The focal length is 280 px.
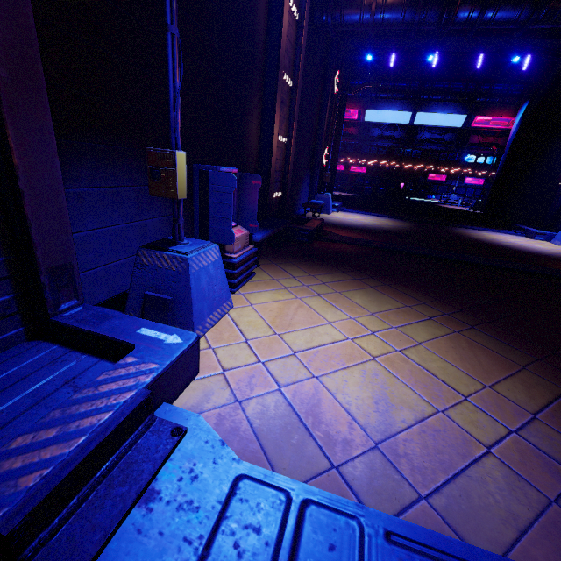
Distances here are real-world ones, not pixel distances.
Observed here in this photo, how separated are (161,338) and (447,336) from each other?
3.90 metres

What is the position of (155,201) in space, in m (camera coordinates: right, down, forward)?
(-1.99, -1.26, 4.47)

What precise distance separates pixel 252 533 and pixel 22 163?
321cm

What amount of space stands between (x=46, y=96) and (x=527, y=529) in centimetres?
488

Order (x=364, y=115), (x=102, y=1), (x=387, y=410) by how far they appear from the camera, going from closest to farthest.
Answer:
(x=387, y=410)
(x=102, y=1)
(x=364, y=115)

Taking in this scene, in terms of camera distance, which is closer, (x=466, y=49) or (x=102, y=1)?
(x=102, y=1)

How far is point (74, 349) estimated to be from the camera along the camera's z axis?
2766mm

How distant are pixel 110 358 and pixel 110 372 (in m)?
0.58

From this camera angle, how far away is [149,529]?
157 centimetres

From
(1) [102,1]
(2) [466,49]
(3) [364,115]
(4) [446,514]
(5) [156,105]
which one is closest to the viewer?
(4) [446,514]

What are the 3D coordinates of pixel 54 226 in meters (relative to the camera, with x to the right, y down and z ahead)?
(-2.14, -0.51, 2.66)

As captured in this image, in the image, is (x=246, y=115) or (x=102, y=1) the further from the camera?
(x=246, y=115)

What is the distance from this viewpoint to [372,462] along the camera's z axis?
86.2 inches

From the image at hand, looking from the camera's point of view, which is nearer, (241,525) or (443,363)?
(241,525)

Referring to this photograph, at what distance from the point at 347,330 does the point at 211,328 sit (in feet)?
6.21

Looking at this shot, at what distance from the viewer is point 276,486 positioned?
1.89m

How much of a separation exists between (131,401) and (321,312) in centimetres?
302

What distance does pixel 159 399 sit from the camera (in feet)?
7.52

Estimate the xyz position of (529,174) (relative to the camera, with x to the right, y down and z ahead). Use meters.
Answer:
(17.64, -7.47, 19.84)

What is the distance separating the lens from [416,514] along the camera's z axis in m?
1.88

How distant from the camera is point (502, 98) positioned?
1030 inches

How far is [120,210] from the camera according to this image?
386 centimetres

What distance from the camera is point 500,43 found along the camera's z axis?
1402 centimetres
